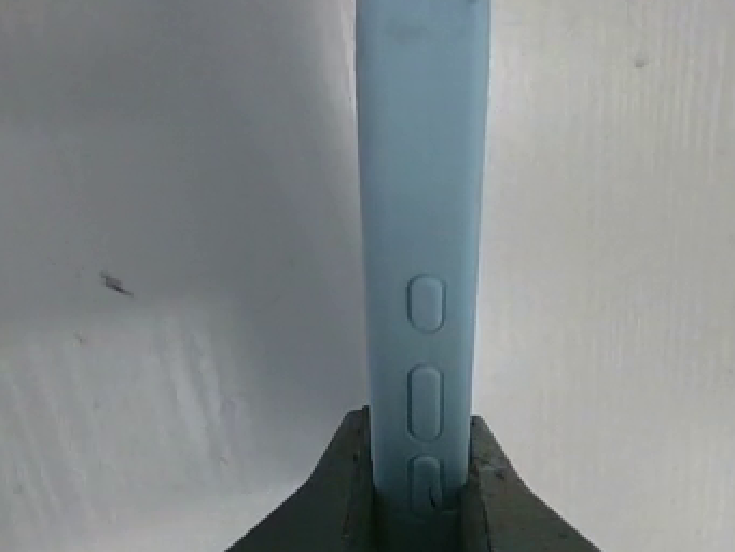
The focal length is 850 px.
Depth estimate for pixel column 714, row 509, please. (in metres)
0.261 m or so.

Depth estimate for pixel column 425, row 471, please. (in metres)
0.099 m or so.

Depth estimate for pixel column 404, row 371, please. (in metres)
0.092 m or so.

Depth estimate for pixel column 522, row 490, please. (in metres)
0.103 m or so.

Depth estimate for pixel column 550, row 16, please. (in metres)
0.197 m or so.

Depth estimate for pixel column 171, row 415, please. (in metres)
0.194 m or so.

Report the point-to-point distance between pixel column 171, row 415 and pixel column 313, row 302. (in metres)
About 0.041 m apart.

